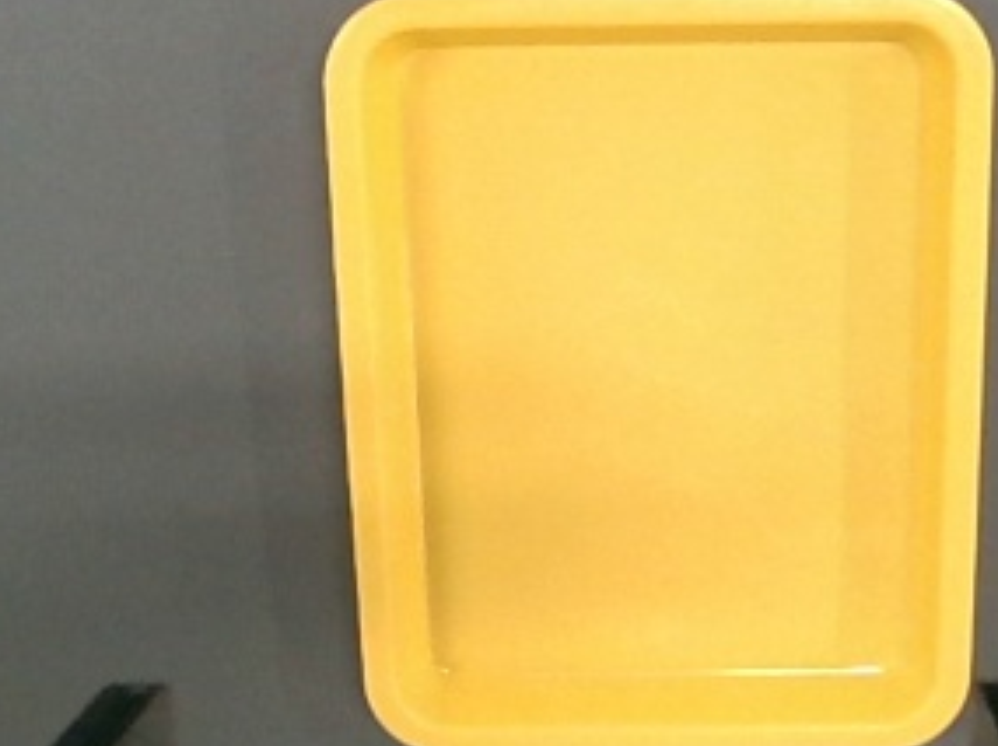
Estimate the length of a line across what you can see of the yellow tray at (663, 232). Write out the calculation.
Real span ≈ 26.3 cm
Edges: (344, 375), (978, 368)
Span in the image = √((978 - 344)² + (375 - 368)²) = 634 px
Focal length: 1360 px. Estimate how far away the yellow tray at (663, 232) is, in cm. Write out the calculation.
Depth = focal length · real span / span in the image = 1360 · 26.3 / 634 = 56.4 cm
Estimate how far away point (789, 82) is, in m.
0.56
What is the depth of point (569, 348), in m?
0.59
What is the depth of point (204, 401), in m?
0.60
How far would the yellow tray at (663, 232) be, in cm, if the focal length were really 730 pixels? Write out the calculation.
Depth = focal length · real span / span in the image = 730 · 26.3 / 634 = 30.3 cm
